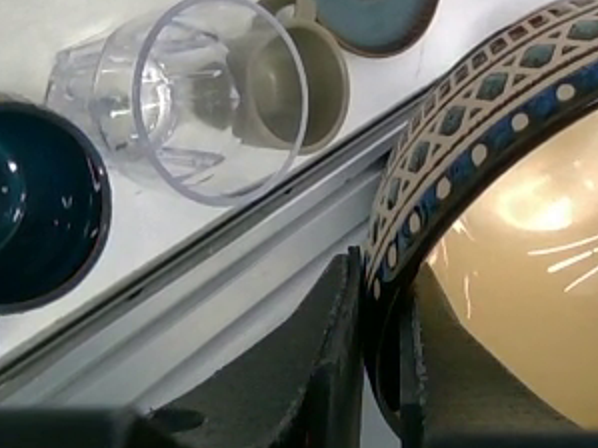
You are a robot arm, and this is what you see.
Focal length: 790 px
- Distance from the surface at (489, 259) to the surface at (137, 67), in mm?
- Approximately 173 millimetres.
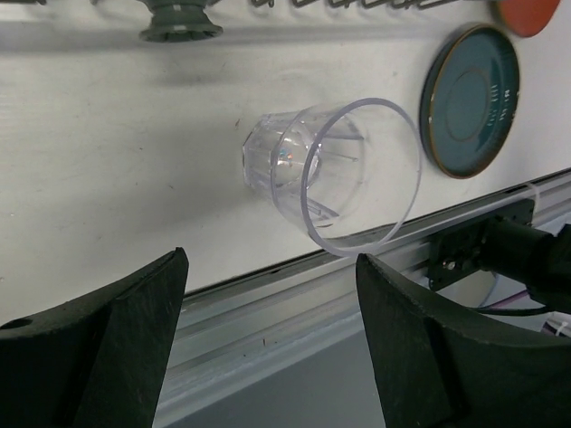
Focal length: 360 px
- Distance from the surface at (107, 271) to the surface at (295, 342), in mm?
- Approximately 172 millimetres.
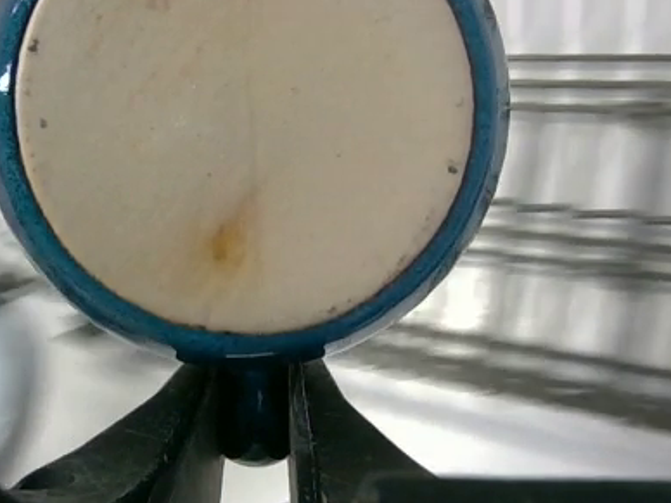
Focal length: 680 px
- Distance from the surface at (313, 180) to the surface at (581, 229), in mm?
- Approximately 275 millimetres.
